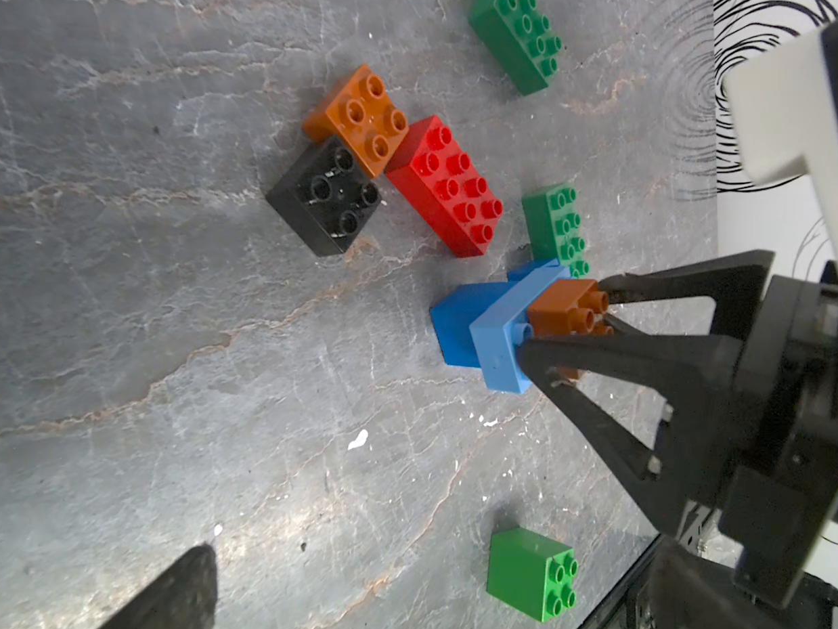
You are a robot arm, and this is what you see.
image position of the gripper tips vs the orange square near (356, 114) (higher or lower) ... Lower
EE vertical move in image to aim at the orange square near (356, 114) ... Up
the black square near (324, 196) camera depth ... 17.0 cm
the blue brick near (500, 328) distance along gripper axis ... 10.6 cm
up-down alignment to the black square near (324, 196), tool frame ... Up by 4.6 cm
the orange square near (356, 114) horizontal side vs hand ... Left
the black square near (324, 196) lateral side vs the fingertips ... Left
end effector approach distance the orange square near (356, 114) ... 13.3 cm
